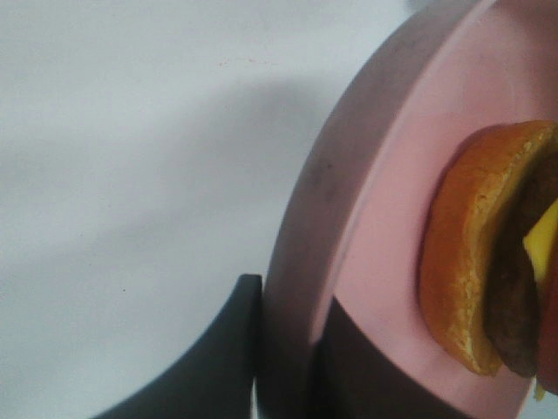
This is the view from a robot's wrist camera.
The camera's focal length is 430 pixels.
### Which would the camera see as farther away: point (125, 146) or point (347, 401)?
point (125, 146)

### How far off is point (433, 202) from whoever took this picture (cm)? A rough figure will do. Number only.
15

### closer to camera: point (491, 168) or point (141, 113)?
point (491, 168)

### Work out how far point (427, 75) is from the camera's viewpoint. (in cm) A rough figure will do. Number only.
8

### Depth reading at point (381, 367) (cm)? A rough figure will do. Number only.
8

